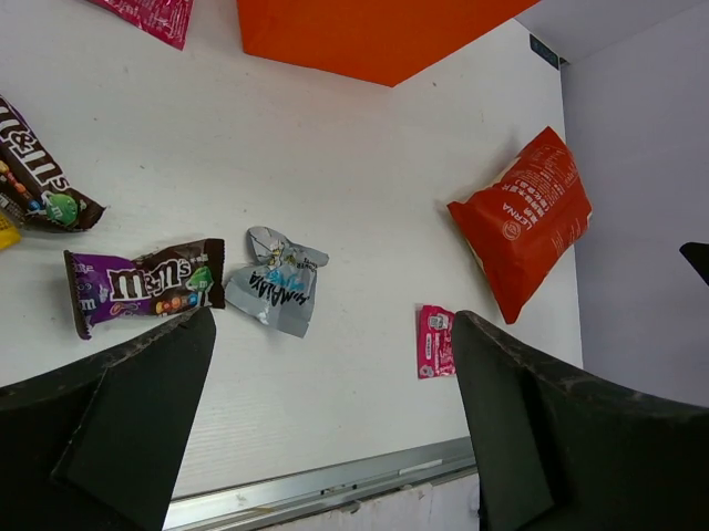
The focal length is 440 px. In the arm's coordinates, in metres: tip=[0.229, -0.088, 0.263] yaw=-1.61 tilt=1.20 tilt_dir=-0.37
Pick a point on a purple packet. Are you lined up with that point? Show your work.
Purple packet: pixel (145, 287)
Going straight down, the gripper lands at: (138, 338)
Error right in the image: about -0.006 m
Error up in the image: about 0.037 m
Image right, in the arm's axes = (cos(yaw), sin(yaw)) = (cos(-1.61), sin(-1.61)) = (-0.039, -0.999)
Image up, in the arm's axes = (-sin(yaw), cos(yaw)) = (0.999, -0.039)
Move = error right * image right + error up * image up = -0.006 * (-0.039, -0.999) + 0.037 * (0.999, -0.039) = (0.037, 0.005) m
Target = tip + move = (0.229, -0.088) + (0.037, 0.005) = (0.266, -0.083) m
Distance to move = sqrt(0.037^2 + 0.005^2) = 0.037 m
Lined up (within 0.02 m)? 0.037 >= 0.02, so no
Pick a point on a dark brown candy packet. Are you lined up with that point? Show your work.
Dark brown candy packet: pixel (33, 172)
Going straight down, the gripper lands at: (138, 338)
Error right in the image: about -0.083 m
Error up in the image: about 0.107 m
Image right, in the arm's axes = (cos(yaw), sin(yaw)) = (cos(-1.61), sin(-1.61)) = (-0.039, -0.999)
Image up, in the arm's axes = (-sin(yaw), cos(yaw)) = (0.999, -0.039)
Move = error right * image right + error up * image up = -0.083 * (-0.039, -0.999) + 0.107 * (0.999, -0.039) = (0.110, 0.079) m
Target = tip + move = (0.229, -0.088) + (0.110, 0.079) = (0.339, -0.009) m
Distance to move = sqrt(0.110^2 + 0.079^2) = 0.135 m
Lined up (within 0.02 m)? 0.135 >= 0.02, so no
